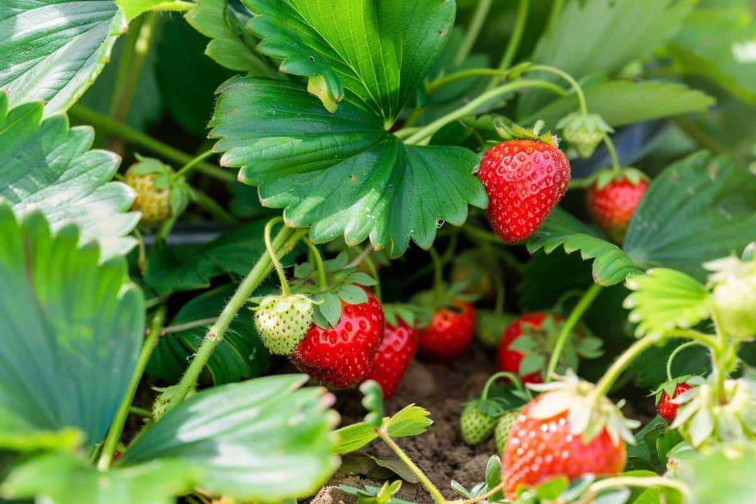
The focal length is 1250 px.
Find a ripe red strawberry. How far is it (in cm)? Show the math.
Location: (555, 450)
Opposite edges: (505, 450), (624, 450)
Size in pixels = 624 - 505 = 119 px
Real size: about 3.1 cm
Depth = focal length * real size / size in pixels = 1250 * 3.1 / 119 = 32.6 cm
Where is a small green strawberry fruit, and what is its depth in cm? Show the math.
Location: (283, 322)
Opposite edges: (268, 349), (299, 294)
Size in pixels = sqrt((299 - 268)^2 + (349 - 294)^2) = 63 px
Real size: about 1.9 cm
Depth = focal length * real size / size in pixels = 1250 * 1.9 / 63 = 37.7 cm
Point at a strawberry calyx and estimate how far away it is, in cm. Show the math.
Location: (583, 409)
Opposite edges: (528, 385), (634, 438)
Size in pixels = sqrt((634 - 528)^2 + (438 - 385)^2) = 119 px
Real size: about 3.0 cm
Depth = focal length * real size / size in pixels = 1250 * 3.0 / 119 = 31.5 cm
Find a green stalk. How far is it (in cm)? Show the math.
Location: (232, 310)
Opposite edges: (166, 409), (291, 229)
Size in pixels = sqrt((291 - 166)^2 + (409 - 229)^2) = 219 px
Real size: about 6.5 cm
Depth = focal length * real size / size in pixels = 1250 * 6.5 / 219 = 37.1 cm
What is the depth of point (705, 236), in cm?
45.3
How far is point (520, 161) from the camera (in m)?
0.386
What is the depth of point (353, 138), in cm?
39.9
